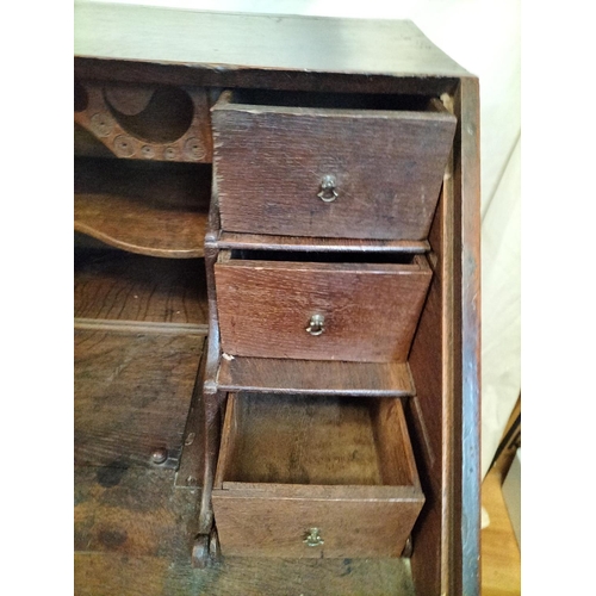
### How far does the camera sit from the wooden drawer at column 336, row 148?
~29.8 in

